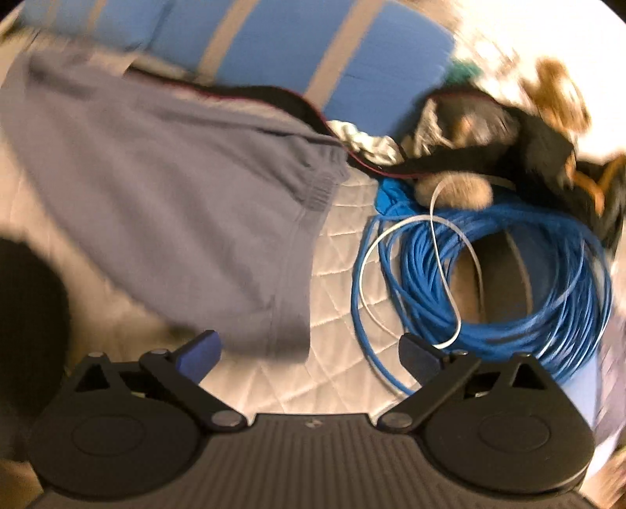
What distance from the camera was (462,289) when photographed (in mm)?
353

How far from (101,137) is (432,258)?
1.432 ft

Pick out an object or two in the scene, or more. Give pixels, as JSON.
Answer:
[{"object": "coiled blue cable", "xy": [509, 274]}]

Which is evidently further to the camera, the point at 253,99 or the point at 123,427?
the point at 253,99

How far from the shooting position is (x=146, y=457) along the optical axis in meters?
0.039

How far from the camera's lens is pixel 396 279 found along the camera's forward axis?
0.331 metres

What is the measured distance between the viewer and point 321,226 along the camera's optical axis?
322 mm

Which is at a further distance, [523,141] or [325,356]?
[523,141]

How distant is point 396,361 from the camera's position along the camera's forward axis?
0.828ft

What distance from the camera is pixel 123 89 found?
305 millimetres

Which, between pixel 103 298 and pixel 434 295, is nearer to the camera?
pixel 103 298

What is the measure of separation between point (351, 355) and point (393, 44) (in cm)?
53.2

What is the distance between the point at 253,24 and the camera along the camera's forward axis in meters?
0.406

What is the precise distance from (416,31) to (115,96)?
53.4 cm

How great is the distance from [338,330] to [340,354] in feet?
0.073

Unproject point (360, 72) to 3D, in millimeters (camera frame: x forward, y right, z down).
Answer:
(442, 89, -351)

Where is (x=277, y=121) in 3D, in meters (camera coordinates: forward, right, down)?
(0.399, -0.053, -0.217)

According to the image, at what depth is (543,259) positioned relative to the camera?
0.278m
